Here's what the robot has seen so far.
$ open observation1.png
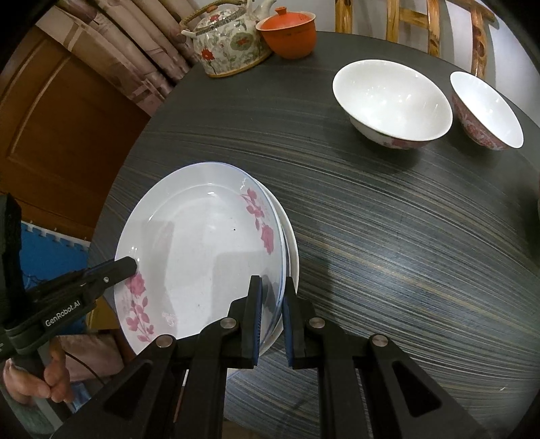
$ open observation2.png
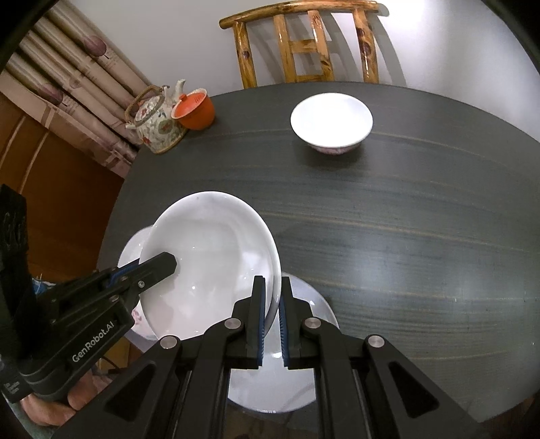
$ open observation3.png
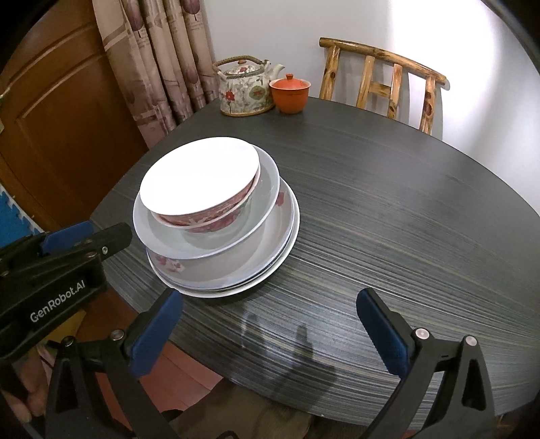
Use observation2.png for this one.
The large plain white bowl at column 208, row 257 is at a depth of 15 centimeters.
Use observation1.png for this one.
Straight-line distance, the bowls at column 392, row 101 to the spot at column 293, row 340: 22 centimeters.
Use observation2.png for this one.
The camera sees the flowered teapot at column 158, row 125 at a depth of 36 centimeters.
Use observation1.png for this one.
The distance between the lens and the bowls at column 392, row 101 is 15 centimeters.
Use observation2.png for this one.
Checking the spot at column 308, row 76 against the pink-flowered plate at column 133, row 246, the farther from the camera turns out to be the spot at column 308, row 76.
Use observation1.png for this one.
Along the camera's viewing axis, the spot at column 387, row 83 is 15 centimeters out.
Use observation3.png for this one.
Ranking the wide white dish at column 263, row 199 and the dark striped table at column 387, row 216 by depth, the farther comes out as the dark striped table.
